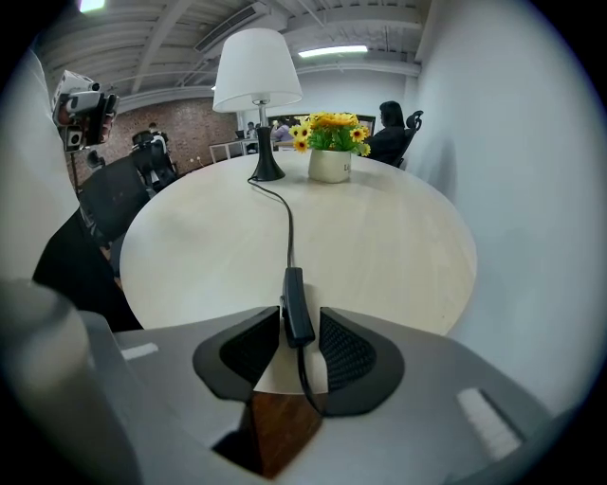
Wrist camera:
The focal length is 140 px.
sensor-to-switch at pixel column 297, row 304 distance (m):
0.100
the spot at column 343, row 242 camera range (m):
0.174
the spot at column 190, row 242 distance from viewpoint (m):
0.169
